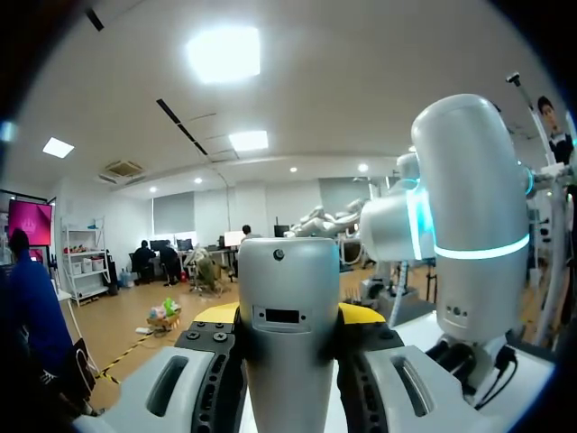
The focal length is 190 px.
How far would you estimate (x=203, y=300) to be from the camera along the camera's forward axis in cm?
289.0

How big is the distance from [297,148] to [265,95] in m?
1.708

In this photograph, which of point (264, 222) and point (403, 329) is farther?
point (264, 222)

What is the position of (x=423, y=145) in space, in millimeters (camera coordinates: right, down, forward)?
(97, -58, 109)

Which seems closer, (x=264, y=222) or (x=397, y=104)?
(x=397, y=104)

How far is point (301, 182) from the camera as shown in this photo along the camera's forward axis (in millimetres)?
4977

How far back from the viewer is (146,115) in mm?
1516

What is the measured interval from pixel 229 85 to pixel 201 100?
1.310 feet

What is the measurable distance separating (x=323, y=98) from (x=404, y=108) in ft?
4.099

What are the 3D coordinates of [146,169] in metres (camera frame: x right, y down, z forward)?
(-3.049, -1.126, 2.990)

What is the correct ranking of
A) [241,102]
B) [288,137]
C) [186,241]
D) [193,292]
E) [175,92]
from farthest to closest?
[186,241] > [193,292] > [288,137] > [241,102] > [175,92]

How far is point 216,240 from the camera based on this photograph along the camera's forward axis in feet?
15.194

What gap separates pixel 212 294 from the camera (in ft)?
10.722

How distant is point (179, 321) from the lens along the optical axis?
1988 mm

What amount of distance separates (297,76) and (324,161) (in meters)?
2.557

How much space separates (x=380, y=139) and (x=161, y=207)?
18.396ft

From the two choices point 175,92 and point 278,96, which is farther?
point 278,96

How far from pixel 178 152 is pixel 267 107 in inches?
71.41

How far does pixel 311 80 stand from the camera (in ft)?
5.430

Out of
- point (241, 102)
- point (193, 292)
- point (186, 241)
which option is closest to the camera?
point (241, 102)

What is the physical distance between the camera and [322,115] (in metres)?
2.411

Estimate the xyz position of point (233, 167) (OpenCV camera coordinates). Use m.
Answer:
(-1.274, -1.185, 3.791)

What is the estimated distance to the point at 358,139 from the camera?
3211 mm
